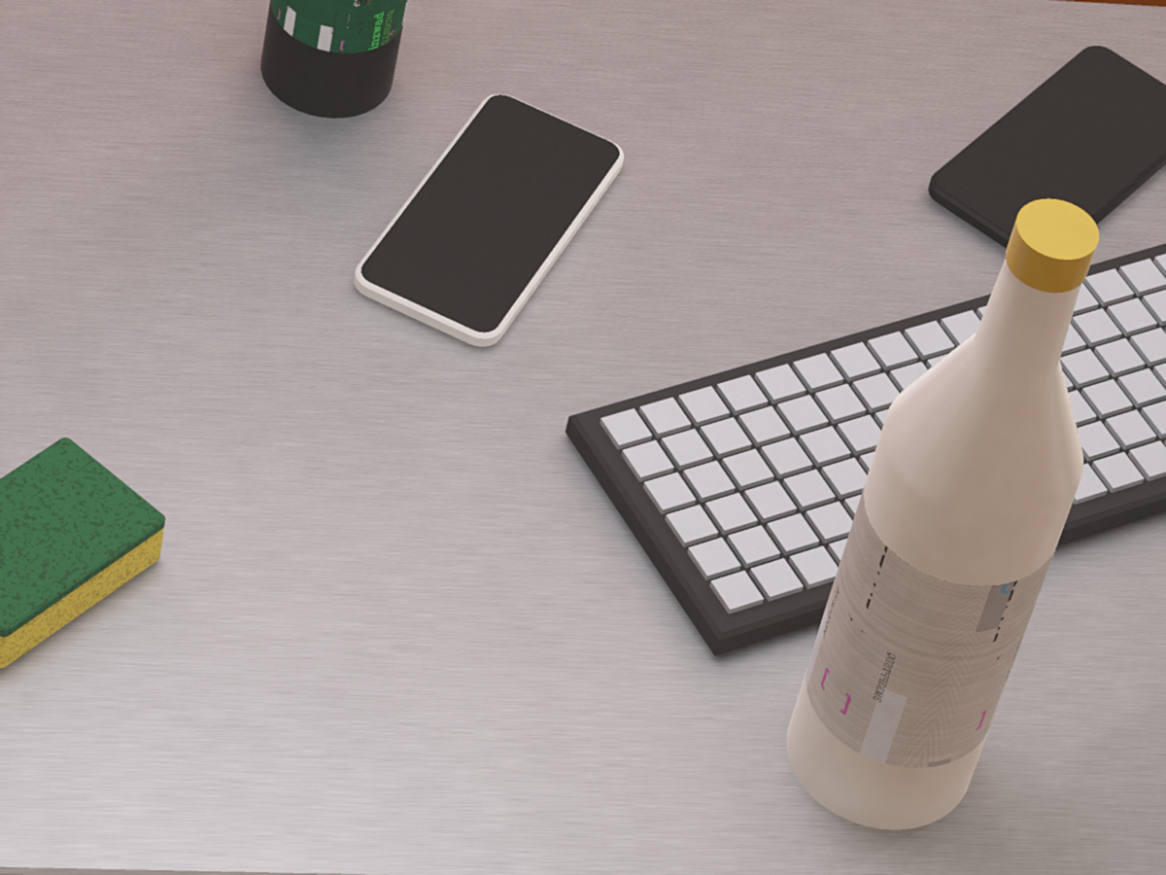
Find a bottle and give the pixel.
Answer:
[948,548]

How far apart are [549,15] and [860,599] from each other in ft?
1.516

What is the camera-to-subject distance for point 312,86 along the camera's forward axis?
2.010 meters

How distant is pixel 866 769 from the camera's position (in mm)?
1778

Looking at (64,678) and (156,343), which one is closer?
(64,678)

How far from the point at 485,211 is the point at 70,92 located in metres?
0.192

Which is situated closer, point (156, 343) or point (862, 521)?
point (862, 521)

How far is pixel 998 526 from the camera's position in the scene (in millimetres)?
1669

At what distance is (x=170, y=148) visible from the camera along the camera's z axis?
1.994 m

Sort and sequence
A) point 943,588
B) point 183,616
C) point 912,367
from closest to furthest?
point 943,588 < point 183,616 < point 912,367

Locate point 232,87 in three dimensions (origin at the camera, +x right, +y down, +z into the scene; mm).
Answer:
(-156, -156, 2026)

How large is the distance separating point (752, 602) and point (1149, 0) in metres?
1.708

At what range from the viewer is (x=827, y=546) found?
1880 millimetres

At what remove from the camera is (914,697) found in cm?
174.2

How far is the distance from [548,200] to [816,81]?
0.166 m

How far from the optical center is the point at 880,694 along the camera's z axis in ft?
5.731

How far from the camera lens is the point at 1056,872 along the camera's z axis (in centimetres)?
180.2

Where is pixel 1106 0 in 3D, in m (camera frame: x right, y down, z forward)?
(0.398, -0.332, 3.460)
